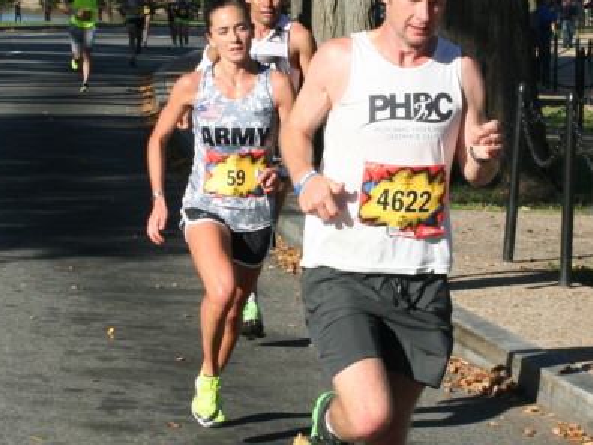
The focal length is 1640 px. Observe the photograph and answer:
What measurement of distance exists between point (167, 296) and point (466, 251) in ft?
7.82

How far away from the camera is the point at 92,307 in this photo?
9633 mm

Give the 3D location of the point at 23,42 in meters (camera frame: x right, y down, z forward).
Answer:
(-7.37, -4.84, 44.17)

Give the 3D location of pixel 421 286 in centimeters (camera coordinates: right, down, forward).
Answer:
(39, 20, 510)

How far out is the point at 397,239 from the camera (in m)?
5.05

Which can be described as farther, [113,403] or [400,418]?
[113,403]

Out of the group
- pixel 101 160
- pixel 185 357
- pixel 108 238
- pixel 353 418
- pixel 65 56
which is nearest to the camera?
pixel 353 418

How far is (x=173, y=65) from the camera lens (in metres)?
32.9

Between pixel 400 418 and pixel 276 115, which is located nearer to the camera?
pixel 400 418

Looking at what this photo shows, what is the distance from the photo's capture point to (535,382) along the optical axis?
7652 millimetres

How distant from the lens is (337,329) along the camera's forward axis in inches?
196

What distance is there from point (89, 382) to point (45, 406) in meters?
0.55

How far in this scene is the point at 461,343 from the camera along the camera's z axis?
863cm

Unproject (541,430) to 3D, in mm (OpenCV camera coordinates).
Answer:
(1058, 899, 7128)

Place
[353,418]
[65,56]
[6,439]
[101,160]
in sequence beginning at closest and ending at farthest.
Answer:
1. [353,418]
2. [6,439]
3. [101,160]
4. [65,56]

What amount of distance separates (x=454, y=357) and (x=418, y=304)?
3.58 m

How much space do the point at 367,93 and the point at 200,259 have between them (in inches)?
84.1

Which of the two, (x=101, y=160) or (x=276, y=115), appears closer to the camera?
(x=276, y=115)

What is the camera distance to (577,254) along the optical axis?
11.7 m

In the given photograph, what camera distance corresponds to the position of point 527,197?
14674 mm

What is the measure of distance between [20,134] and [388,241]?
1471cm

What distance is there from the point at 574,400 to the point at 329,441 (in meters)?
2.31

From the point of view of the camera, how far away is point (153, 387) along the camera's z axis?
302 inches
